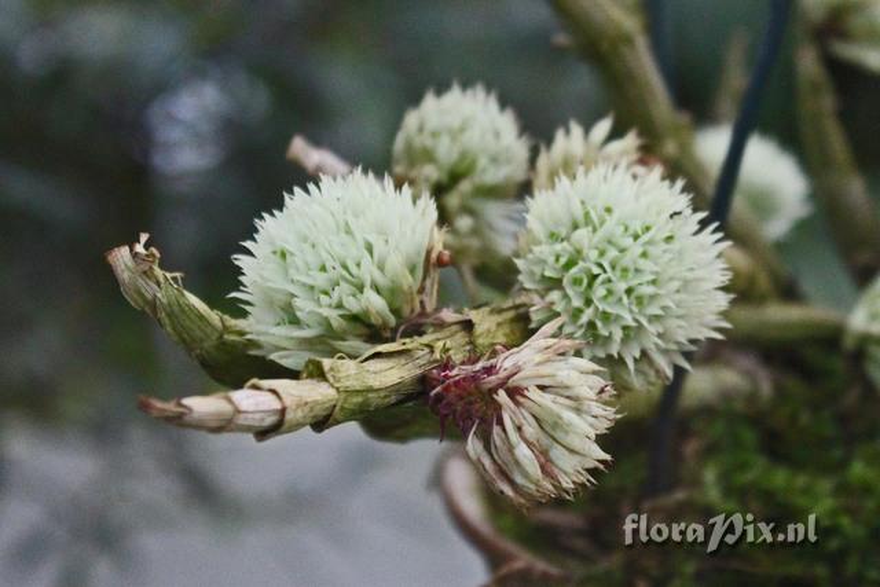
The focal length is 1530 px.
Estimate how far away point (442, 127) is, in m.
0.287
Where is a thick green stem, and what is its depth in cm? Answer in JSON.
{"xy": [189, 318], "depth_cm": 23.6}
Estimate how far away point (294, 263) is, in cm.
23.3
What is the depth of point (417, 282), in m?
0.242
